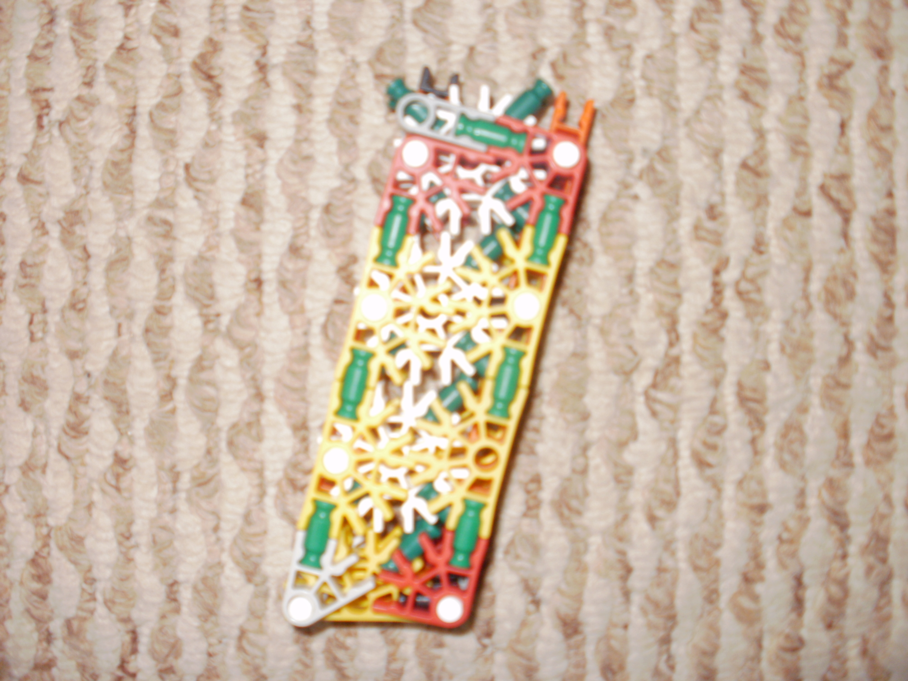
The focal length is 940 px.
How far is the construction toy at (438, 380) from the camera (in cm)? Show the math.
Edges: (487, 84), (374, 620)
Actual size ≈ 13.8 cm
Size in pixels = sqrt((487 - 374)^2 + (620 - 84)^2) = 548 px
Depth = focal length * actual size / size in pixels = 940 * 13.8 / 548 = 23.7 cm
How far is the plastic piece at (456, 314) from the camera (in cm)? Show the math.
Edges: (488, 84), (378, 620)
Actual size ≈ 13.8 cm
Size in pixels = sqrt((488 - 378)^2 + (620 - 84)^2) = 547 px
Depth = focal length * actual size / size in pixels = 940 * 13.8 / 547 = 23.7 cm
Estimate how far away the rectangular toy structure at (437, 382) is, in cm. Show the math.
Edges: (486, 84), (374, 620)
Actual size ≈ 13.8 cm
Size in pixels = sqrt((486 - 374)^2 + (620 - 84)^2) = 548 px
Depth = focal length * actual size / size in pixels = 940 * 13.8 / 548 = 23.7 cm
